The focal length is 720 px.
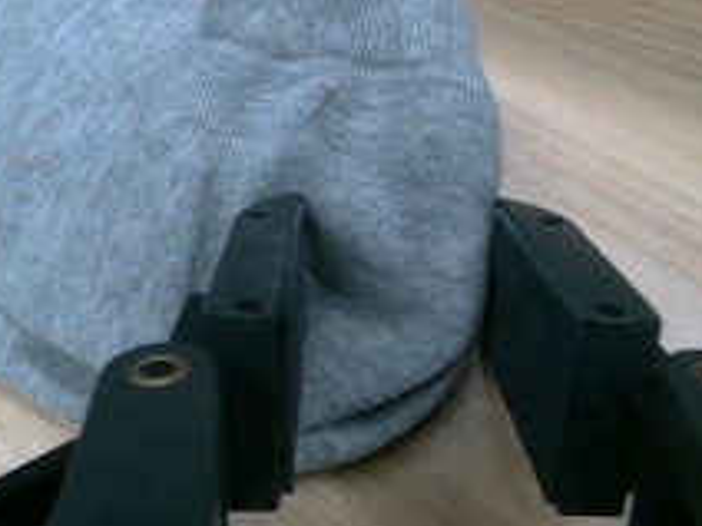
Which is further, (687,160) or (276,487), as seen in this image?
(687,160)

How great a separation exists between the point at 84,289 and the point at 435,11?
0.06m

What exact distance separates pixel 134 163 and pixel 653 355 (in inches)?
2.93

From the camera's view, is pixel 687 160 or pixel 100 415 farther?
pixel 687 160

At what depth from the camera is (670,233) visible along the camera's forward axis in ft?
0.38

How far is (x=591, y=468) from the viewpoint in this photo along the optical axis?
7.5cm

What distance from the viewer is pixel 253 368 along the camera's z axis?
70mm

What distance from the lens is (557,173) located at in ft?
0.41

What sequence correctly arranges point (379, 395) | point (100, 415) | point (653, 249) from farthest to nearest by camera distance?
point (653, 249) > point (379, 395) > point (100, 415)

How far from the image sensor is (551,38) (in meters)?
0.14

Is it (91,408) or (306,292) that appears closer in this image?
(91,408)

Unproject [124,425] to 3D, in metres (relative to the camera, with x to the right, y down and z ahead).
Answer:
(-0.019, 0.013, 0.060)

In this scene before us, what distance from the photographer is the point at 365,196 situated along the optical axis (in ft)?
0.31

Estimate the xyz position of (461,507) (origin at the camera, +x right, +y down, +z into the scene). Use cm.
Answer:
(1.5, 3.4, 10.1)

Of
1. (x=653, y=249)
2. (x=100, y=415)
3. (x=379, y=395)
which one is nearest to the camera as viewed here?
(x=100, y=415)

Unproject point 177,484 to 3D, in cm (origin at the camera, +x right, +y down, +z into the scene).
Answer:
(-1.3, 1.6, 5.4)

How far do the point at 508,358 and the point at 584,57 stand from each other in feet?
0.24

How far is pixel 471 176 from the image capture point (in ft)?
0.30

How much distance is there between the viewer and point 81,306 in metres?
0.10

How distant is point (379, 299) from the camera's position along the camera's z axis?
3.68 inches

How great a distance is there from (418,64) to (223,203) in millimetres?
33
